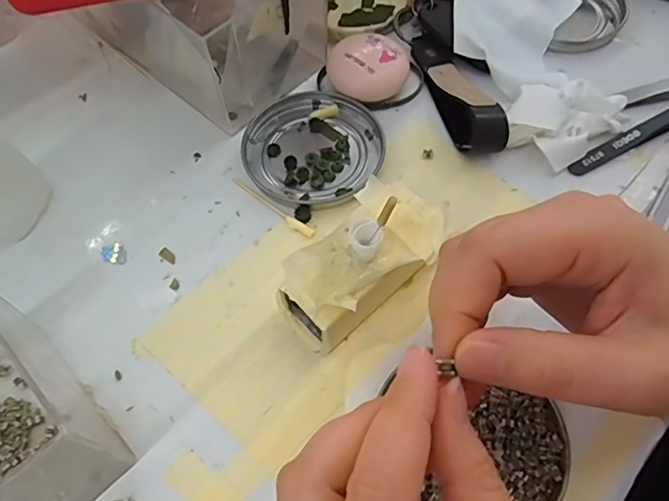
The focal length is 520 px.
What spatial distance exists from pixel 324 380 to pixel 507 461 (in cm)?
8.4

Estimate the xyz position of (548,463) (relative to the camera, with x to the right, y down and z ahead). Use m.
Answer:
(0.087, 0.087, 0.212)

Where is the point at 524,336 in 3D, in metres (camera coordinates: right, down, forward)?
(0.057, 0.026, 0.158)

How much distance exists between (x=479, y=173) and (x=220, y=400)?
0.602 feet

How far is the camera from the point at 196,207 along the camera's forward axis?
28.7 centimetres

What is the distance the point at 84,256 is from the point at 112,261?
0.052 ft

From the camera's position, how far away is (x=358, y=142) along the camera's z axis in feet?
1.004

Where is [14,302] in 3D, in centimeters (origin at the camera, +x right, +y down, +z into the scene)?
(-15.9, 2.6, 25.9)

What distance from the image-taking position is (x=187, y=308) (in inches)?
10.17

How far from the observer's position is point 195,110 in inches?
12.56

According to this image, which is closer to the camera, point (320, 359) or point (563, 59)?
point (320, 359)

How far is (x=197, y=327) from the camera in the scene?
0.253 meters

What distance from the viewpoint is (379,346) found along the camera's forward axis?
0.807 feet

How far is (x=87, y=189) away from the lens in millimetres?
296

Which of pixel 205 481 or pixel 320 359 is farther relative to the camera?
pixel 320 359

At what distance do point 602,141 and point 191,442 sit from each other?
271mm

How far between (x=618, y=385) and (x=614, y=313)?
0.023 meters

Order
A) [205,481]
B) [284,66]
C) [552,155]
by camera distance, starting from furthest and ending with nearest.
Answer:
1. [284,66]
2. [552,155]
3. [205,481]

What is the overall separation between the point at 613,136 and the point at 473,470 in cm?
23.2

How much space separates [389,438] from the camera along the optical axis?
13.3 cm

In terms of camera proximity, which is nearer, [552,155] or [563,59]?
[552,155]

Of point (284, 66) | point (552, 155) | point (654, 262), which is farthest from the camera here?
point (284, 66)

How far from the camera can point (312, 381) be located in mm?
240
